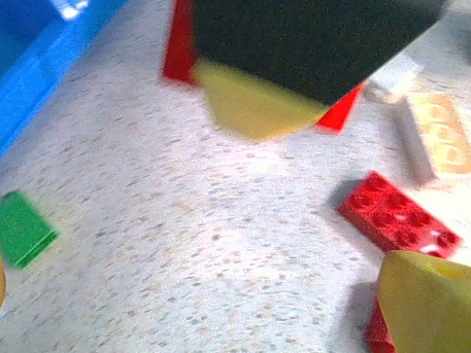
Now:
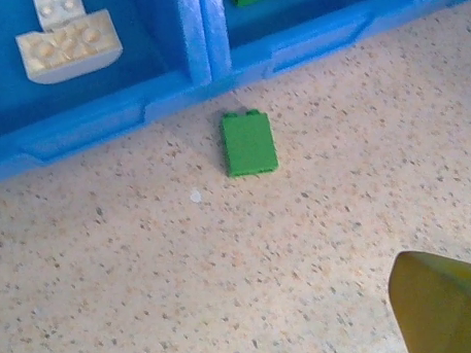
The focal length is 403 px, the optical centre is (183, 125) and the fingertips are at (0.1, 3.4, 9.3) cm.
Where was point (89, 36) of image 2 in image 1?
out of view
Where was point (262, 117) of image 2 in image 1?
[16, 196]
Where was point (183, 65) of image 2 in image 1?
out of view
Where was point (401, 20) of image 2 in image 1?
[81, 38]
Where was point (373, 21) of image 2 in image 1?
[48, 55]
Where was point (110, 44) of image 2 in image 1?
out of view
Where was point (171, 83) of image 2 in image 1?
out of view
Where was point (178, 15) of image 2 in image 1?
out of view
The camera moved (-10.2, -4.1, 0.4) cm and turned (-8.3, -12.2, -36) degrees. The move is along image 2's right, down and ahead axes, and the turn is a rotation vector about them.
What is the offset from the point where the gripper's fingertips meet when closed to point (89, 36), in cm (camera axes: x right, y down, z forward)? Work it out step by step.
Same point in image 1: out of view, so can't triangulate
Depth by eye ≈ 27.2 cm
Right of the camera = (x - centre x) * depth / focal length = (89 - 183) * 27.2 / 403 = -6.3 cm
Down from the camera = (y - centre y) * depth / focal length = (36 - 125) * 27.2 / 403 = -6.0 cm
Offset = (right, down, depth) - fingertips = (-6.3, -6.0, 27.2) - (0.1, 3.4, 9.3) = (-6.4, -9.4, 17.9) cm
Between the fingers? no
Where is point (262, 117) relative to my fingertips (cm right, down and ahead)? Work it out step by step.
Same point in image 1: (16, 196)
Lens distortion: small
With the camera's turn undone = (16, 196) rotated by (8.3, 12.2, 36) degrees = (113, 59)
Shift in x = 113 - 262 = -149 px
Pixels from centre = 113 - 183 = -70 px
Depth = (focal length * move right - pixels from centre * move ahead) / shift = (403 * (-10.2) - (-70) * 0.4) / (-149) = (-4110.6 - (-28)) / (-149) = -4082.6 / (-149) = 27.4 cm
Right of the camera = (x - centre x) * depth / focal length = (262 - 183) * 27.4 / 403 = 5.4 cm
Down from the camera = (y - centre y) * depth / focal length = (117 - 125) * 27.4 / 403 = -0.5 cm
Offset = (right, down, depth) - fingertips = (5.4, -0.5, 27.4) - (0.1, 3.4, 9.3) = (5.3, -3.9, 18.1) cm
Between the fingers? no
